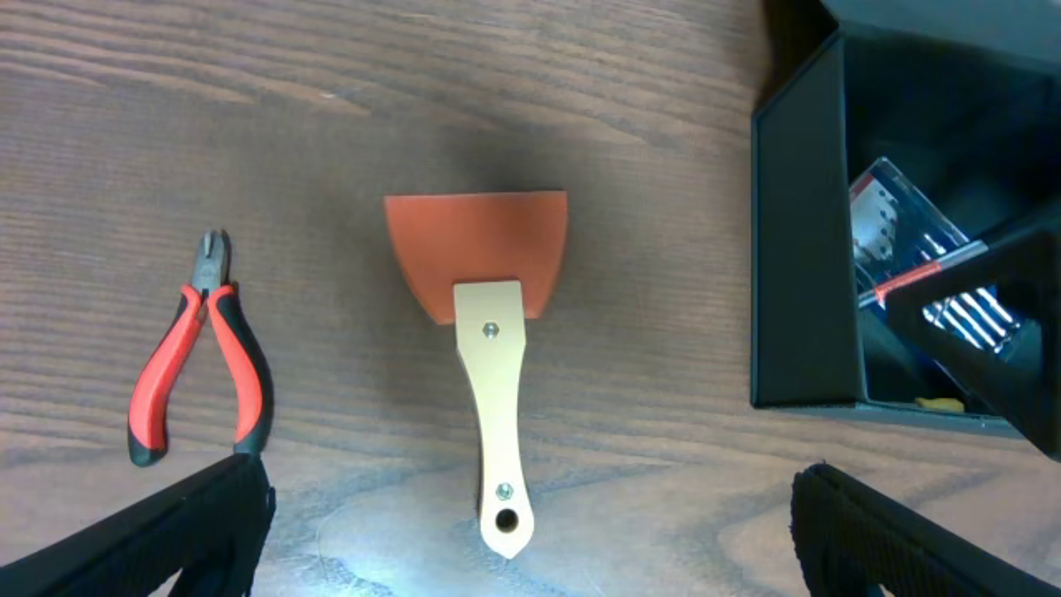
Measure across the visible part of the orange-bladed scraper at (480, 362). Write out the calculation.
True size ≈ 17.1 cm
Opposite edges: (475, 195), (486, 543)
Size in pixels = √((486 − 475)² + (543 − 195)²) = 348 px
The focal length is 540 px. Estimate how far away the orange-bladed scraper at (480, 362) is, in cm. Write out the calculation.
Distance from the camera = focal length × true size / size in pixels = 540 × 17.1 / 348 = 26.5 cm
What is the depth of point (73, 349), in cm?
24.8
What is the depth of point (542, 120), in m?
0.312
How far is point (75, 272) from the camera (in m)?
0.256
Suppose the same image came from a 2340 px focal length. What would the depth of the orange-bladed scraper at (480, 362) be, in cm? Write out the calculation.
Distance from the camera = focal length × true size / size in pixels = 2340 × 17.1 / 348 = 115.0 cm
